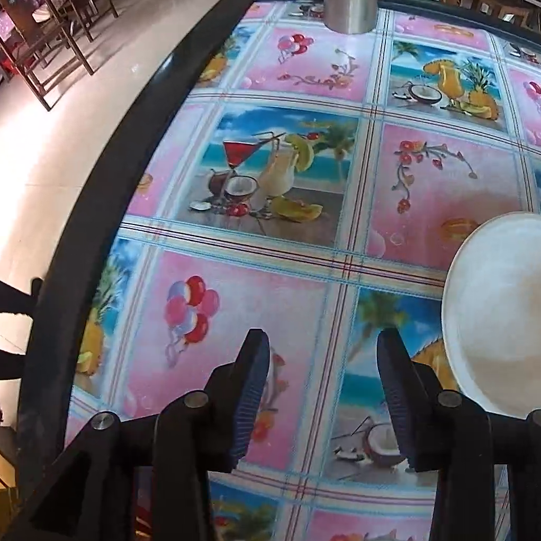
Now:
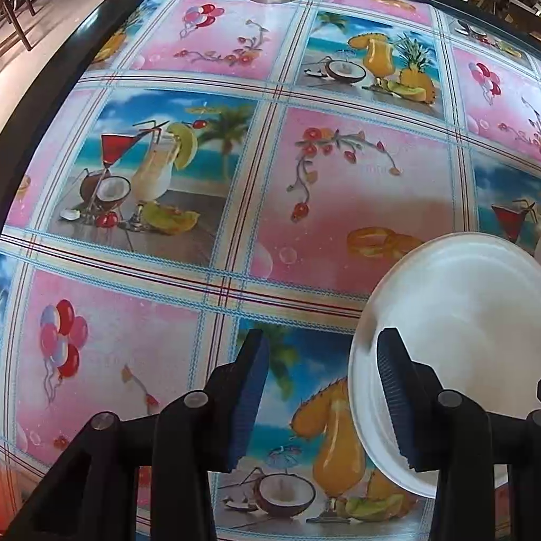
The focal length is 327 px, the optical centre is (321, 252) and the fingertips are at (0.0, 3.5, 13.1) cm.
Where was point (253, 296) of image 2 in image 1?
[371, 270]
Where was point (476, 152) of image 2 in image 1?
[535, 159]
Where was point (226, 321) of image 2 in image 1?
[348, 290]
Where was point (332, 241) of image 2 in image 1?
[430, 229]
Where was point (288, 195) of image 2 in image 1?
[393, 193]
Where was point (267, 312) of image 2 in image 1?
[382, 283]
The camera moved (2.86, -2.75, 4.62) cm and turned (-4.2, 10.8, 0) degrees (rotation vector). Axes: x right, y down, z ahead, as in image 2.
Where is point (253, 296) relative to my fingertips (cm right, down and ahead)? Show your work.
Match in image 1: (371, 270)
Lens distortion: small
Corrected for the turn = (371, 270) rotated by (4.2, -10.8, 0) degrees = (309, 246)
Shift in x = 309 − 253 = 56 px
Pixels from centre = 309 − 321 = -12 px
Depth = (focal length × move right − pixels from centre × move ahead) / shift = (327 × 2.86 − (-12) × 4.62) / 56 = (935.22 − (-55.44)) / 56 = 990.66 / 56 = 17.7 cm
Right of the camera = (x − centre x) × depth / focal length = (253 − 321) × 17.7 / 327 = -3.7 cm
Down from the camera = (y − centre y) × depth / focal length = (296 − 252) × 17.7 / 327 = 2.4 cm
Offset = (right, down, depth) − fingertips = (-3.7, 2.4, 17.7) − (0.0, 3.5, 13.1) = (-3.7, -1.1, 4.6) cm
Would the fingertips close on that exact spot? no
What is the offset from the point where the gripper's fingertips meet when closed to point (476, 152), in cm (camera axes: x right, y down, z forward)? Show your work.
Match in image 1: (535, 159)
Lens distortion: too large to triangulate
Depth ≈ 23.3 cm
Right of the camera ≈ 12.5 cm
Down from the camera ≈ -8.1 cm
Offset = (right, down, depth) − fingertips = (12.5, -8.1, 23.3) − (0.0, 3.5, 13.1) = (12.5, -11.6, 10.2) cm
Would the fingertips close on that exact spot? no
